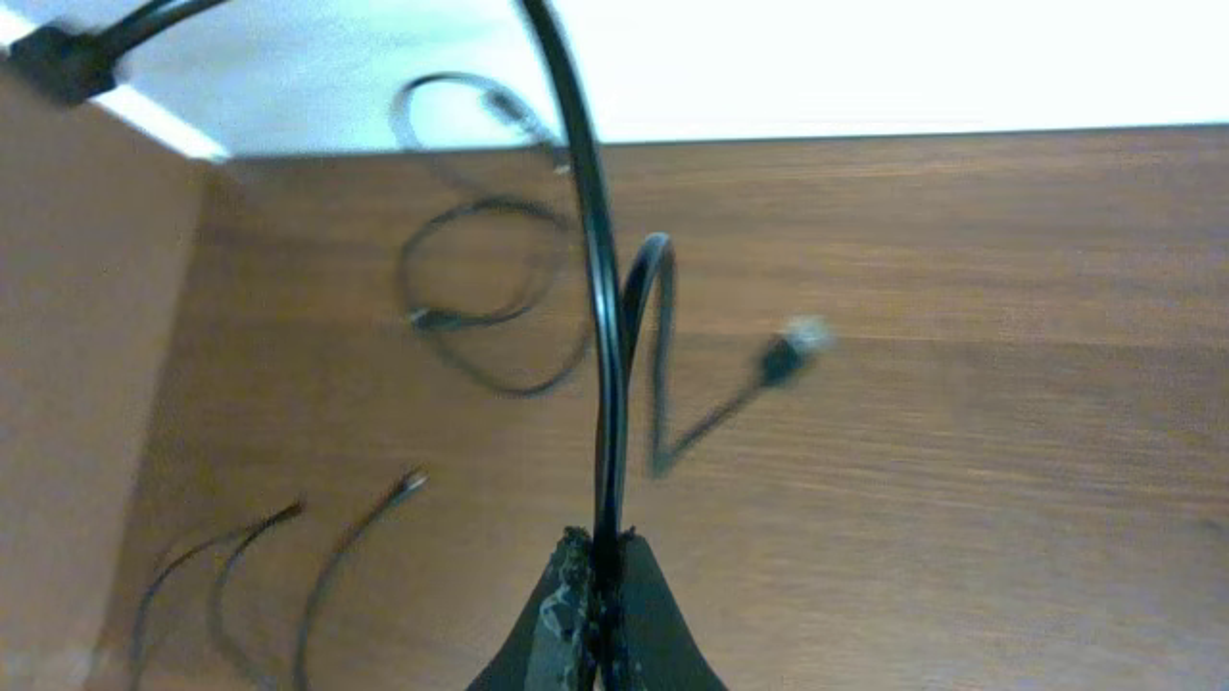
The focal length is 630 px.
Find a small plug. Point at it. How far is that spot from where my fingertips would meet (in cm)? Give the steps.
Where the fingertips would meet: at (609, 567), depth: about 9.5 cm
Small plug: at (803, 338), depth: about 42.3 cm
Ahead = object depth - fingertip depth = 42.3 - 9.5 = 32.8 cm
Right of the fingertips: about 12.8 cm
Down from the fingertips: about -3.9 cm
Distance = sqrt(ahead^2 + right^2 + down^2) = sqrt(32.8^2 + 12.8^2 + (-3.9)^2) = 35.4 cm
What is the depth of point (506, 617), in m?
0.421
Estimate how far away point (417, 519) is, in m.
0.451
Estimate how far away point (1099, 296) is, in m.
0.390
